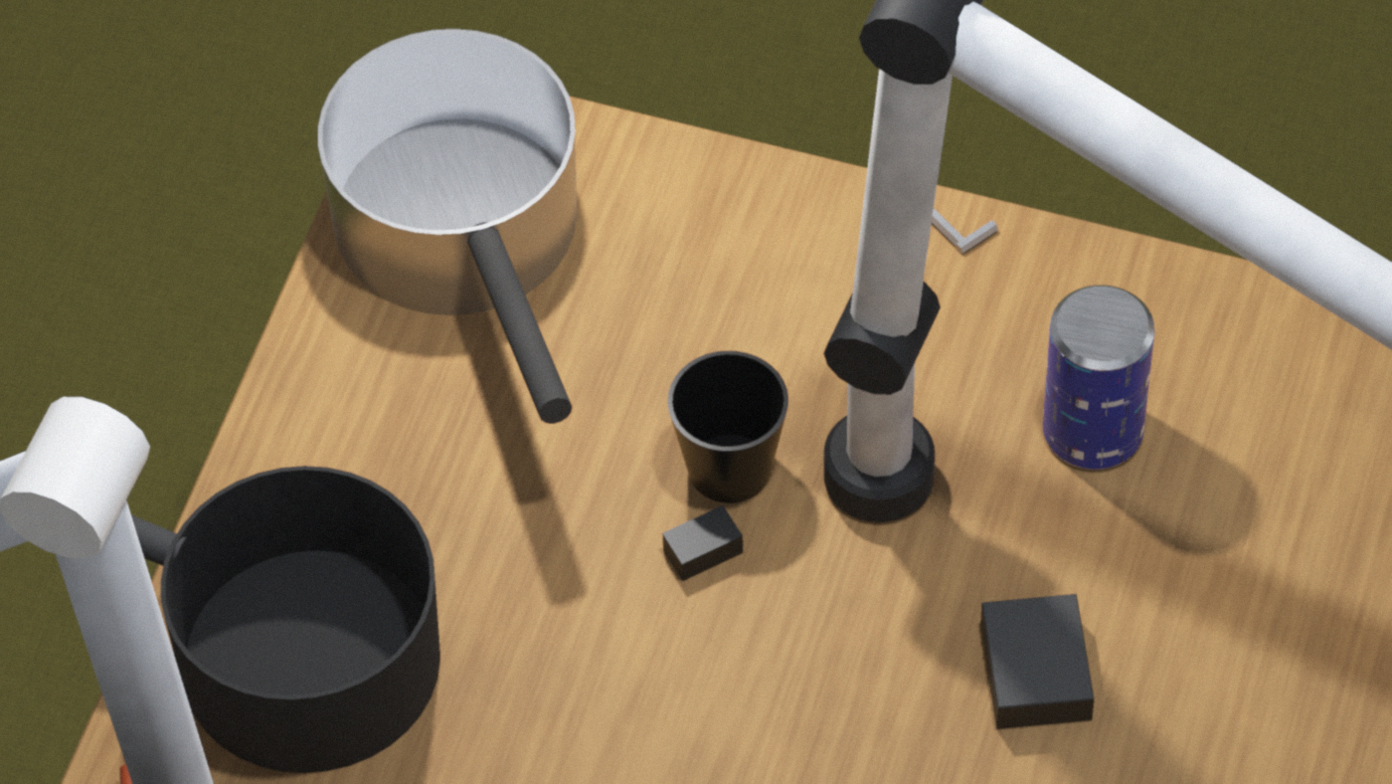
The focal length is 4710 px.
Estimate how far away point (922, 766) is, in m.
2.940
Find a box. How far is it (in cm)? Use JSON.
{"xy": [1036, 661], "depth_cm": 294.9}
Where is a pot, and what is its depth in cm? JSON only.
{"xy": [300, 617], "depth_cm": 300.5}
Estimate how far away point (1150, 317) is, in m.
2.982
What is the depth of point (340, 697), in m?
2.875
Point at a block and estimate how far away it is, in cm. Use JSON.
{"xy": [702, 542], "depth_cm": 301.1}
